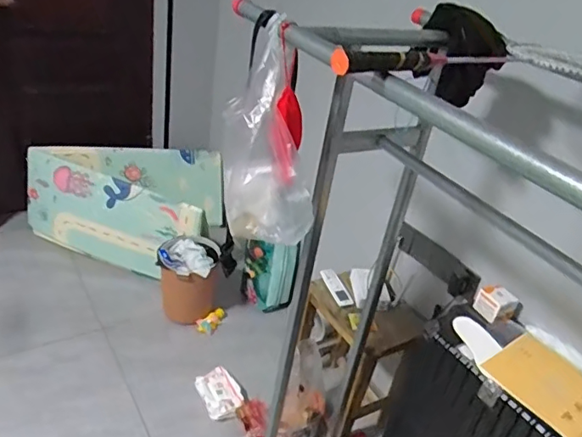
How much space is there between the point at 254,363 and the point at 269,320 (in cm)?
20.4

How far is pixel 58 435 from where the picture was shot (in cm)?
178.6

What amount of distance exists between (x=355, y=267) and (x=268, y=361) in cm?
64.2

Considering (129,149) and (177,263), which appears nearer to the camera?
(177,263)

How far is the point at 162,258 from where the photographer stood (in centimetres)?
218.7

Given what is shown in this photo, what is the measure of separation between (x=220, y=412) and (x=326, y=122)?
1.217 meters

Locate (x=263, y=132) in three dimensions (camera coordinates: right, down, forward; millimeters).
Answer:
(-50, -156, 973)

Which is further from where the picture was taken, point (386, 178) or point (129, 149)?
point (129, 149)

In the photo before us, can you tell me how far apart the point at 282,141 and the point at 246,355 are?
1415 mm

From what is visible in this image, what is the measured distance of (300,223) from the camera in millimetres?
986

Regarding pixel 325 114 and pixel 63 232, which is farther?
pixel 63 232

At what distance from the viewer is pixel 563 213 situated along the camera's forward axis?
139.9cm

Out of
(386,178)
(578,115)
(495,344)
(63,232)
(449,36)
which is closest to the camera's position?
(449,36)

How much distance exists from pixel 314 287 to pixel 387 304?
9.56 inches

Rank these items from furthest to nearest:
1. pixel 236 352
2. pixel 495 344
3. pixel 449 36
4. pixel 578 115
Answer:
pixel 236 352 > pixel 495 344 > pixel 578 115 > pixel 449 36

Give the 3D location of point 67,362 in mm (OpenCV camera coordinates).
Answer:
(-817, 527, 1959)

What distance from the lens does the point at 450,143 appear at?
66.29 inches

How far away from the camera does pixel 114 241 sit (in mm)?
2451

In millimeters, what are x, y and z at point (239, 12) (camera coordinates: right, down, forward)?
(-106, -425, 1099)

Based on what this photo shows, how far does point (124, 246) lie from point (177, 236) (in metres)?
0.352

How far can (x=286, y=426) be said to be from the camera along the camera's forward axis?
1.818 metres

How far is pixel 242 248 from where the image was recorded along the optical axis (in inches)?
94.52

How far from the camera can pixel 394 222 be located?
1.359 m
